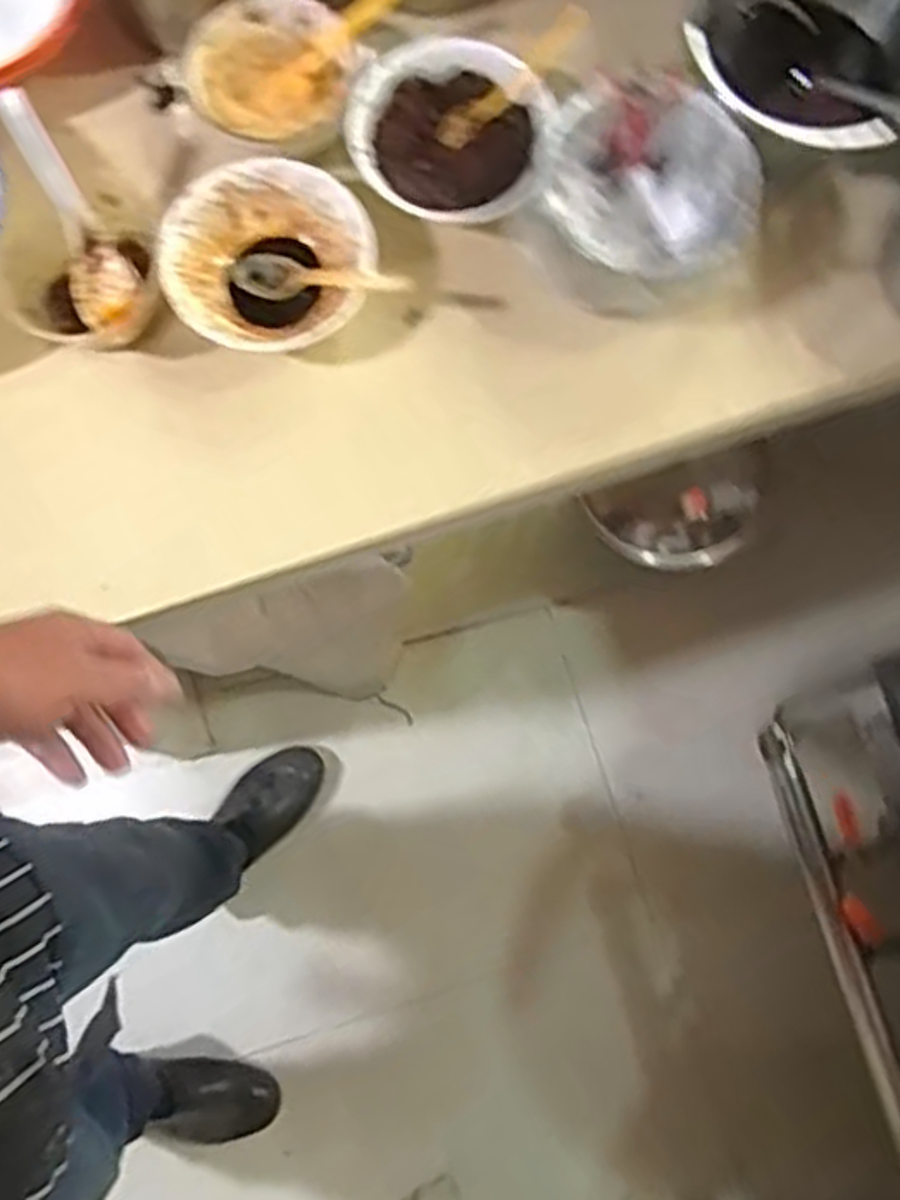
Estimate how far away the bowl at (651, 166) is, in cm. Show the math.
Edges: (538, 178), (764, 178)
Physical size ≈ 14.8 cm
Size in the image = 764 − 538 = 226 px
Focal length ≈ 1050 px
Depth = focal length × physical size ÷ size in the image = 1050 × 14.8 ÷ 226 = 68.8 cm
